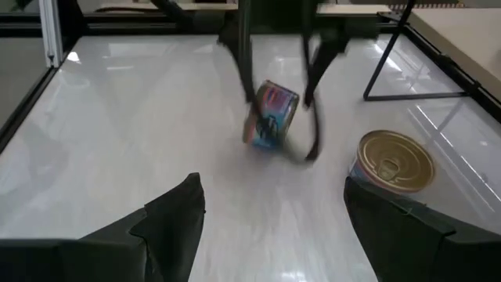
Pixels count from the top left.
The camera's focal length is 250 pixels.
Query: how much further forward from the jaw tips to the upright gold tin @ [393, 164]
A rough figure will do.
Result: 0.16 meters.
Query: Does the upright gold tin @ [393, 164] appear on the left or right relative to the tool tip?
Result: Right.
